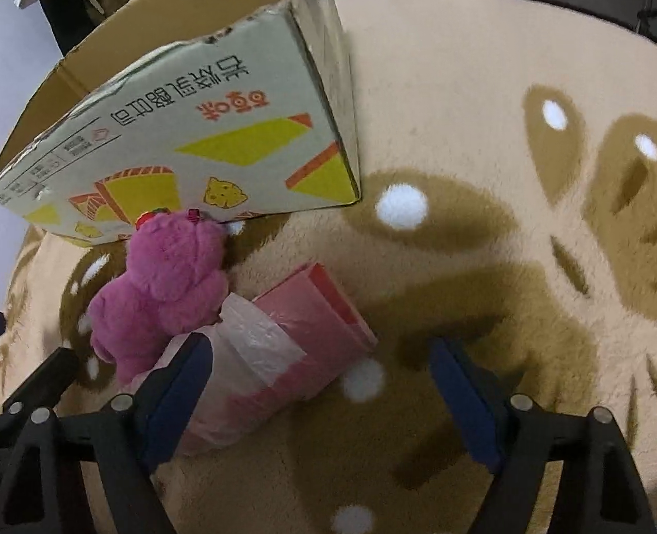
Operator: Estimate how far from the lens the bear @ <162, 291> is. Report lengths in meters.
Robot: About 0.142 m
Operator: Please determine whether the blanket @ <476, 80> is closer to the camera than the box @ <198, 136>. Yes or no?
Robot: No
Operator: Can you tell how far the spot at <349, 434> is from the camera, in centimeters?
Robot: About 13.0 cm
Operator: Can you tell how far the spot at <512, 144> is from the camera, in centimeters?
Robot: About 15.1 cm
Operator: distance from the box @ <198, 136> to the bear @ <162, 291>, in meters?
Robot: About 0.079 m
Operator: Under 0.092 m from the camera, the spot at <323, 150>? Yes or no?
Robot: No
